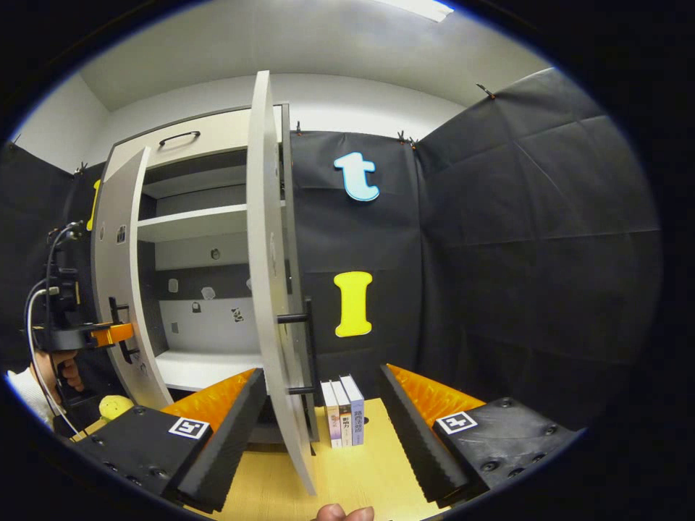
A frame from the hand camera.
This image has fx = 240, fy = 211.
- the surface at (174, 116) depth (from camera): 82.7 centimetres
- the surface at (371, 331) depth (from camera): 101.0 centimetres
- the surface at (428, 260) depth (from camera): 107.5 centimetres
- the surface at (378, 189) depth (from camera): 105.7 centimetres
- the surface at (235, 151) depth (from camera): 42.8 centimetres
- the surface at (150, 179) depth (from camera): 42.0 centimetres
